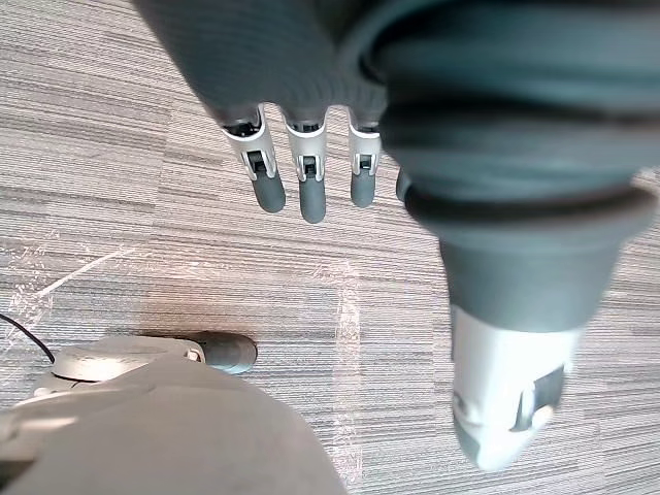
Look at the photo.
Of the surface at x=188, y=183 and the surface at x=435, y=372, the one nearer the lens is the surface at x=188, y=183.
In camera coordinates, the surface at x=390, y=442 has a depth of 58.7 cm.
In this photo, of the surface at x=451, y=454 and the surface at x=85, y=319, the more distant one is the surface at x=451, y=454.
Measured in 3D, the distance from the surface at x=188, y=183 to the surface at x=435, y=372 is 59.8 cm.
The camera depth at the surface at x=349, y=341 is 59.2 cm.
